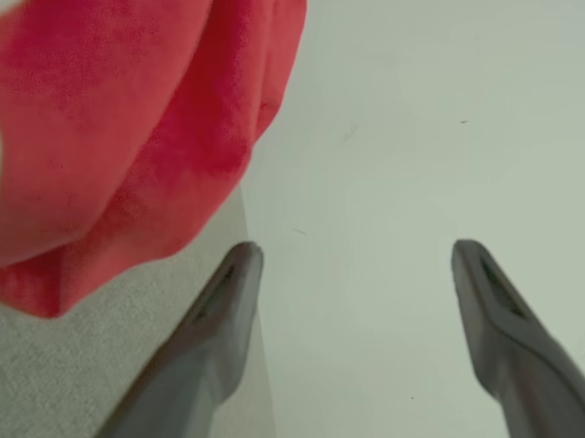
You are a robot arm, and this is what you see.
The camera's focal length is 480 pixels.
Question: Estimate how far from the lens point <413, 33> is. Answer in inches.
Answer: 22.0in

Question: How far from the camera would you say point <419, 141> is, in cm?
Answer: 63.2cm

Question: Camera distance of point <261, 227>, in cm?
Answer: 75.3cm

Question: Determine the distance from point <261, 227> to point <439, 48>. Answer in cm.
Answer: 37.1cm

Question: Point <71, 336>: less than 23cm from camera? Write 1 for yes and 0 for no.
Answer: 1

